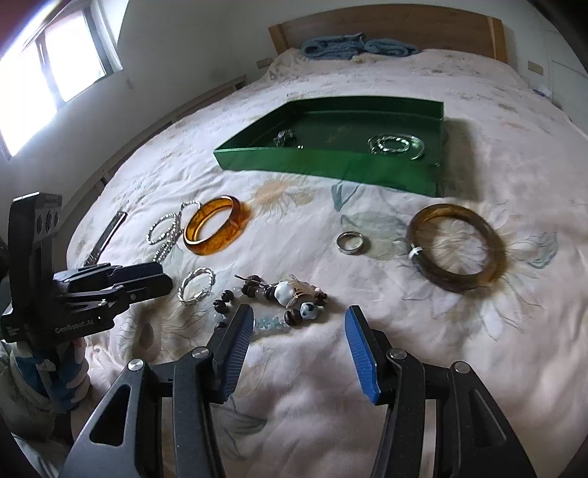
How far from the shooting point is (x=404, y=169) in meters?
0.171

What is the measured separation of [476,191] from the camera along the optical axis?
15.8 centimetres

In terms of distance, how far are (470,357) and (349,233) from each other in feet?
0.405

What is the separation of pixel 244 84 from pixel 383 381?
8.035 ft

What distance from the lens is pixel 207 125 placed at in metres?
0.650

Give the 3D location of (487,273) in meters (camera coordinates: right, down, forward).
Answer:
(0.126, 0.016, 0.112)

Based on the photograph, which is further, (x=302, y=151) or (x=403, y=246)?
(x=302, y=151)

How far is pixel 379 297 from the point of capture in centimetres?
13.2

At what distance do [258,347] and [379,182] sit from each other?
6.76 inches

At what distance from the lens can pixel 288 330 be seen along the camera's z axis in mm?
136

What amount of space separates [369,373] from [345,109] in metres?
0.415

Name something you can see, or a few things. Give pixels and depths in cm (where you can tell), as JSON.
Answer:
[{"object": "coil", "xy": [395, 145], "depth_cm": 23.5}, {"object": "window", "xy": [48, 74]}, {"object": "small silver ring", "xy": [351, 242]}, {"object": "dark brown bangle", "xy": [458, 247]}]

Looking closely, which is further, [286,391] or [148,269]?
[148,269]

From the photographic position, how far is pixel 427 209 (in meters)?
0.156

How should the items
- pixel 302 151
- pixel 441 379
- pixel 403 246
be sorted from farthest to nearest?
1. pixel 302 151
2. pixel 403 246
3. pixel 441 379

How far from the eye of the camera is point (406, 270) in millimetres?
137

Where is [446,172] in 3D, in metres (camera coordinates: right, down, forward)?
(0.149, -0.078, 0.184)

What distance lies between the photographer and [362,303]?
0.133 metres
